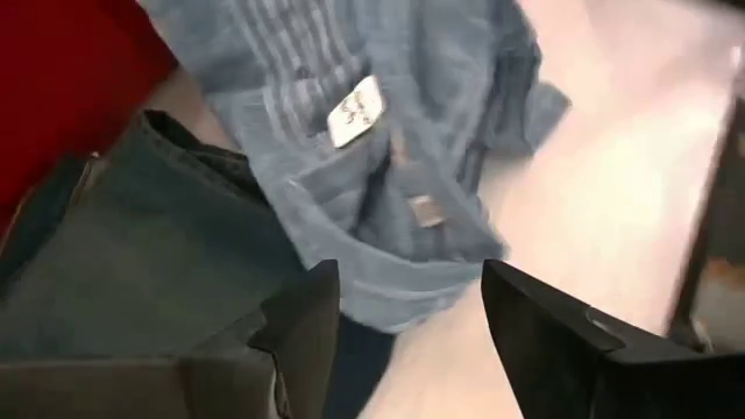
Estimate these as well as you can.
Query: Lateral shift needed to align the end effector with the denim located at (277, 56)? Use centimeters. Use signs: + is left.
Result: 10.1
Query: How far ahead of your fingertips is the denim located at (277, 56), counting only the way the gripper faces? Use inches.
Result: 10.7
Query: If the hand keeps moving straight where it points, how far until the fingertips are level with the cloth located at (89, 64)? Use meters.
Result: 0.243
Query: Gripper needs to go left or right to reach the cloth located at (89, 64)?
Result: left
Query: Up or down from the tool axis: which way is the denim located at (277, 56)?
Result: up
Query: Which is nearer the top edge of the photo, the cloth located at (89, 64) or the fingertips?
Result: the cloth located at (89, 64)
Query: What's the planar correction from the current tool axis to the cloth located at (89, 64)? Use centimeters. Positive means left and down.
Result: (25.5, -6.6)
